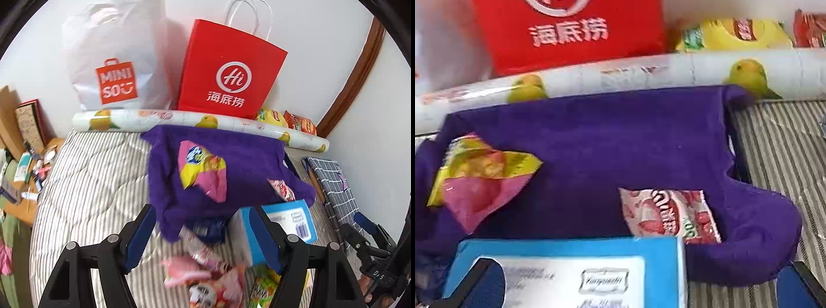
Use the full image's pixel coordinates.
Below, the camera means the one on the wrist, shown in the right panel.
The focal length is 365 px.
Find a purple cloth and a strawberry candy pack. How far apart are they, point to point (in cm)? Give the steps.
Purple cloth: pixel (605, 140), depth ≈ 38.5 cm
Strawberry candy pack: pixel (670, 217), depth ≈ 27.8 cm
Difference across the image ≈ 9.0 cm
Depth difference = 38.5 - 27.8 = 10.7 cm
Distance = √(difference across the image² + depth difference²) = √(9.0² + 10.7²) = 14.0 cm
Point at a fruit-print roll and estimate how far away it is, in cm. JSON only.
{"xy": [693, 75], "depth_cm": 38.3}
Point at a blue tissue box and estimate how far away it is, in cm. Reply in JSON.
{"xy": [575, 305], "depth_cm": 19.1}
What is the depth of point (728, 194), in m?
0.273
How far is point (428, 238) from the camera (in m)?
0.302
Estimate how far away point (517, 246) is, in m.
0.225
